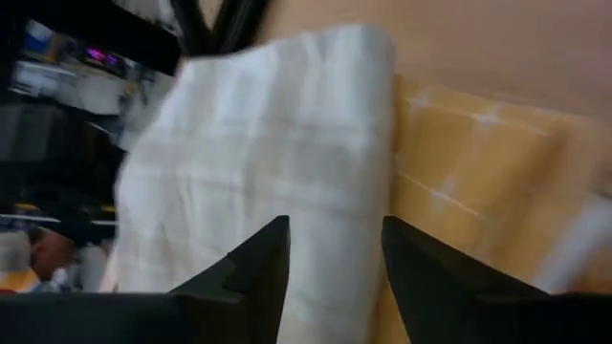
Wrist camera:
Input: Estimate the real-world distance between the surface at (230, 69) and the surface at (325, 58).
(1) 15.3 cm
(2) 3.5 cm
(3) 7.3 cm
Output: 3
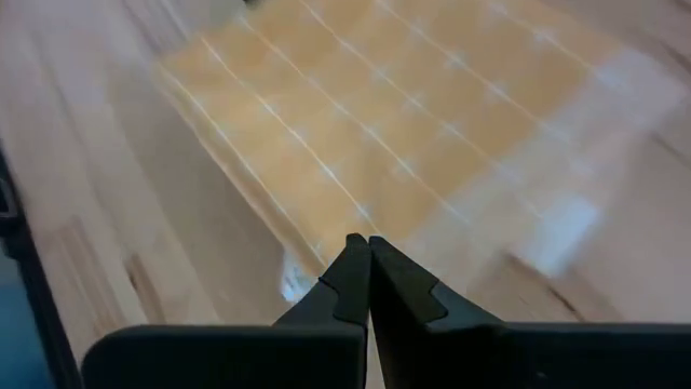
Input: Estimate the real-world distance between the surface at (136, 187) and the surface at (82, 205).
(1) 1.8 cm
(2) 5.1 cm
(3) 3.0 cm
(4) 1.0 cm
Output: 2
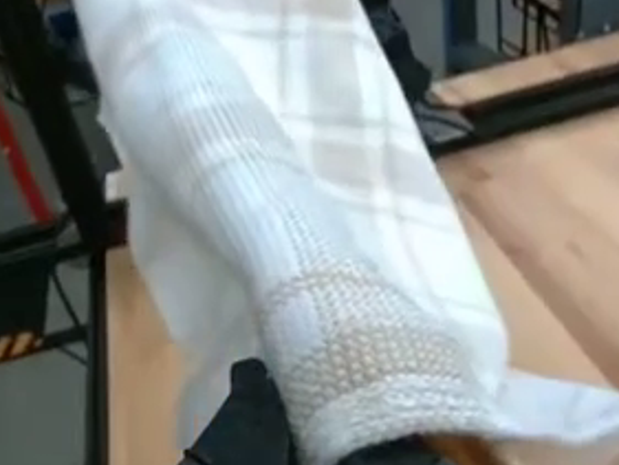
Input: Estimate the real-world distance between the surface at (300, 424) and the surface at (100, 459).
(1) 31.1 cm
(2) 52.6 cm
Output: 2
